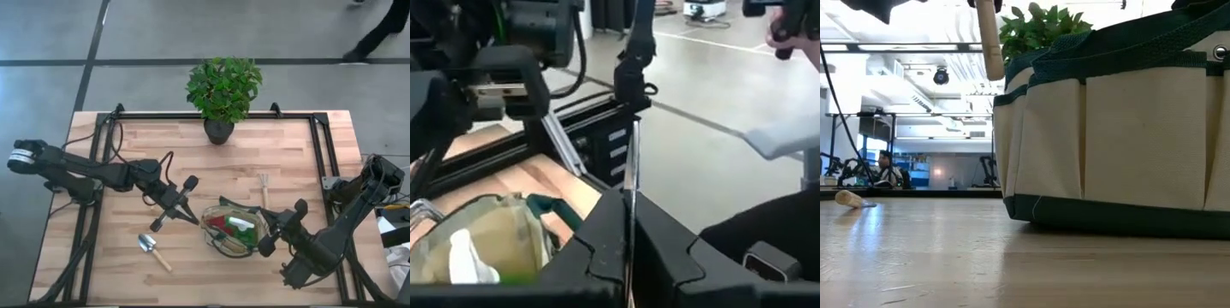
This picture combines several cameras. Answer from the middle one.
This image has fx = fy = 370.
Of the spot at pixel 565,256 and the spot at pixel 636,105, is the latter farther from the camera?
A: Yes
B: No
Answer: A
The spot at pixel 512,2 is how far from the camera?
A: 16.8cm
B: 31.6cm
Answer: B
Could you estimate how far the spot at pixel 499,205 is from the camera?
A: 61.2cm
B: 30.1cm
C: 14.8cm
Answer: B
Compute the depth of the spot at pixel 674,171 in camera coordinates.
A: 213.1cm
B: 403.6cm
Answer: A
Depth check: is the spot at pixel 696,102 in front of the spot at pixel 451,175 from the camera's point of view?
A: Yes
B: No
Answer: B
Kindly provide the distance between the spot at pixel 696,102 and the spot at pixel 451,175.
A: 390.0cm
B: 594.8cm
C: 255.7cm
Answer: C
